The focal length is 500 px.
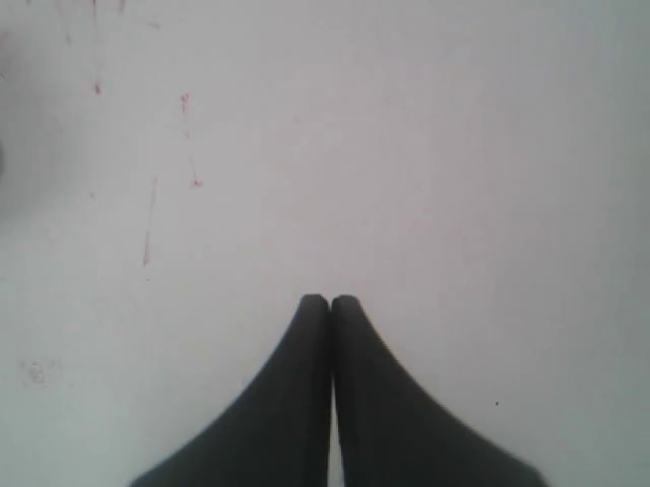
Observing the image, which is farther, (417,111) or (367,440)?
(417,111)

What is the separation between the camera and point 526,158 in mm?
228

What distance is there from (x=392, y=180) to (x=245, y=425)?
0.17 metres

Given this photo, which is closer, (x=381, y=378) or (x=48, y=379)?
(x=381, y=378)

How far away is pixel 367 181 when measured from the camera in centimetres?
23.3

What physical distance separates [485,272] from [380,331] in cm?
5.6

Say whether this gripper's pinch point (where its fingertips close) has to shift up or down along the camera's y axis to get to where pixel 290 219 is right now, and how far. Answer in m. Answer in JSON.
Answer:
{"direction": "up", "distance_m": 0.035}

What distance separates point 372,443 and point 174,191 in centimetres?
19.4

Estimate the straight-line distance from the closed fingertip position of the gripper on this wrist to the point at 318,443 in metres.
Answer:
0.05

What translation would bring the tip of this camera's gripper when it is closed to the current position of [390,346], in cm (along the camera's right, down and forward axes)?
(3.0, 2.6, 11.8)

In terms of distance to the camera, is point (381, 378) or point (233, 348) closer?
point (381, 378)

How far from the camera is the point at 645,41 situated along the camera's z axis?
0.22 meters

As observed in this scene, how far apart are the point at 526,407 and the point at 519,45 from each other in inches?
6.52

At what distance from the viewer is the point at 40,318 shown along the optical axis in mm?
248

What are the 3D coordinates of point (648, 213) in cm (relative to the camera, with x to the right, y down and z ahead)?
(14.5, -0.4, 22.6)

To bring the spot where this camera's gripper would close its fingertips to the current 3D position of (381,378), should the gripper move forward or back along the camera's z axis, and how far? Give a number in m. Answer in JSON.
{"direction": "back", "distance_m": 0.035}

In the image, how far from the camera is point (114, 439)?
0.25m

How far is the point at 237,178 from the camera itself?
23.7 centimetres

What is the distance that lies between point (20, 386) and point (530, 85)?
0.928ft

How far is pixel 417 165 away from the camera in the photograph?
23.1cm

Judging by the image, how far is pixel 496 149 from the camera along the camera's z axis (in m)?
0.23

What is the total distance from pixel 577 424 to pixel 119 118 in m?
0.26

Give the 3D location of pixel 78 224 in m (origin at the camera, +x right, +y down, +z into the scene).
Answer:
(-0.118, 0.002, 0.244)

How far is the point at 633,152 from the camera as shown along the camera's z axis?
0.23 meters

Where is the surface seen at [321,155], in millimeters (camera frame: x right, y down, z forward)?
(-1, -31, 234)
